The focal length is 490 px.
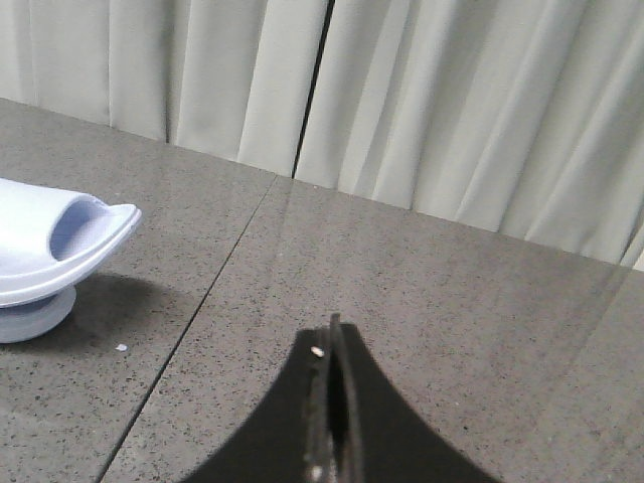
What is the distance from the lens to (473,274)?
627mm

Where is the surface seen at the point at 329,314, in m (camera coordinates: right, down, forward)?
(0.010, 0.082, 0.482)

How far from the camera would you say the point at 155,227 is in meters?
0.546

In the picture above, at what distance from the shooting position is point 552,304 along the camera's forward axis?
0.606 m

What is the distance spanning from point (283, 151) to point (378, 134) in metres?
0.144

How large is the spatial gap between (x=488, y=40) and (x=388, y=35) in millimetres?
132

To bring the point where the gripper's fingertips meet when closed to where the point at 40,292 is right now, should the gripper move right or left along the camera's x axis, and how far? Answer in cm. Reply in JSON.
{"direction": "left", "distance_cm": 18.5}

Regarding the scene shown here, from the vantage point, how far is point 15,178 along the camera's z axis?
571mm

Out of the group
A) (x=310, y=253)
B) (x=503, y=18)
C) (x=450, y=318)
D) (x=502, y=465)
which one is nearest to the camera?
(x=502, y=465)

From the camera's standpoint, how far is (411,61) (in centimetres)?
67.0

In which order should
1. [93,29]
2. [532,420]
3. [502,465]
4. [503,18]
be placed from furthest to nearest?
[93,29], [503,18], [532,420], [502,465]

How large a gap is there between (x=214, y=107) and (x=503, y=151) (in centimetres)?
42.2

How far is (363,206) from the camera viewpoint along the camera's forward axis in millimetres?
735

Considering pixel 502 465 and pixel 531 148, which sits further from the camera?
pixel 531 148

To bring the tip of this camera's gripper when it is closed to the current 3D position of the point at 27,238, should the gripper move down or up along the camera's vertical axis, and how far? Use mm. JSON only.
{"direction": "up", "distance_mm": 26}

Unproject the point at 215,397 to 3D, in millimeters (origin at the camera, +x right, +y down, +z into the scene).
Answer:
(-75, 122, 361)

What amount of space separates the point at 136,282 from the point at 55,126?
15.69 inches

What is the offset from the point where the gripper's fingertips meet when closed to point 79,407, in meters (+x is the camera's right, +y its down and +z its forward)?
(-0.161, 0.085, 0.213)

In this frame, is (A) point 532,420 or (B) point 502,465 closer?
(B) point 502,465

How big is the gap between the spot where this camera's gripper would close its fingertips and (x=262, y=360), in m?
0.303

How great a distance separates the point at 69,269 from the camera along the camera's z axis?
1.090 ft

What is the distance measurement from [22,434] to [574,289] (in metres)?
0.626

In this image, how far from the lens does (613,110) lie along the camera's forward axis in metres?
0.660

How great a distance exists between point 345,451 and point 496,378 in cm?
42.5

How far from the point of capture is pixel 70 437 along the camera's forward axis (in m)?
0.310

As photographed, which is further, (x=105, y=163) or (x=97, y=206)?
(x=105, y=163)

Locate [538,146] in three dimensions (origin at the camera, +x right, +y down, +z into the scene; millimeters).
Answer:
(312, -119, 708)
